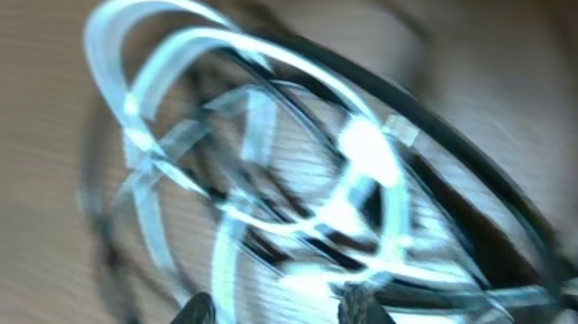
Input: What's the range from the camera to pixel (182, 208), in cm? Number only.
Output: 20.3
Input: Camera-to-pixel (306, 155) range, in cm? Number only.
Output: 17.4
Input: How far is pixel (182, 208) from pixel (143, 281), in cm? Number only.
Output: 4.7
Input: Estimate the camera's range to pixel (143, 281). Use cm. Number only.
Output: 22.4
